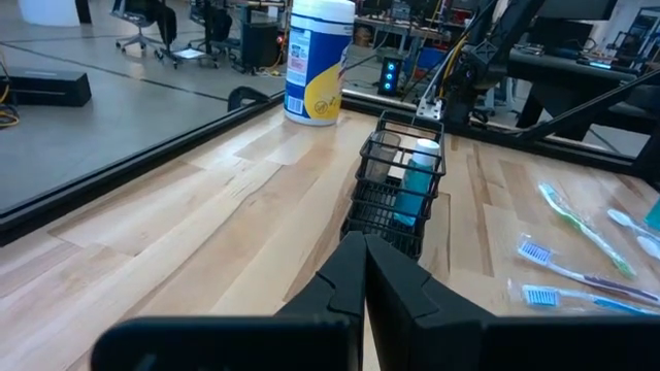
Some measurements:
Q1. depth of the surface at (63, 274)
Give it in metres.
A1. 0.258 metres

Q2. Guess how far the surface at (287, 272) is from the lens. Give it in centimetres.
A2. 29.7 centimetres

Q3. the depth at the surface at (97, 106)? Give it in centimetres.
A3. 253.4 centimetres

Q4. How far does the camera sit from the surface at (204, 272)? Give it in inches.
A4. 11.1 inches

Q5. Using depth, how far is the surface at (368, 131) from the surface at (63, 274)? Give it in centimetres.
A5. 49.9 centimetres

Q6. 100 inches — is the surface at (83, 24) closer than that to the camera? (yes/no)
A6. no

